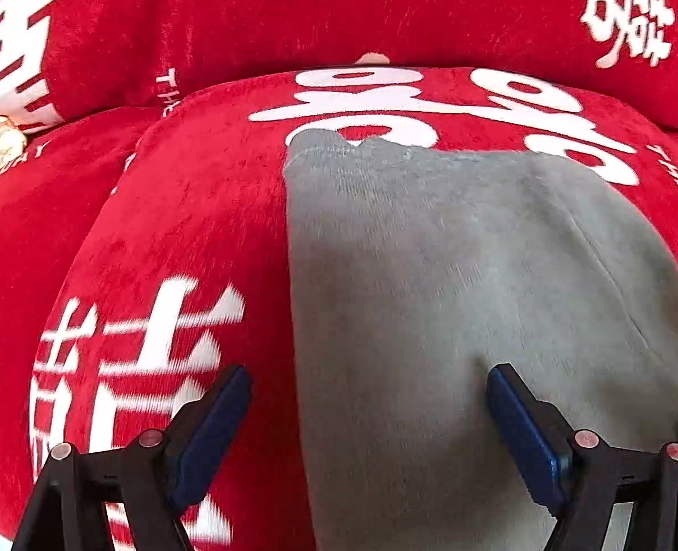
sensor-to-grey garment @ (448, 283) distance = 13 cm.
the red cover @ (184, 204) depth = 23 cm.
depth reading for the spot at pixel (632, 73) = 28 cm.
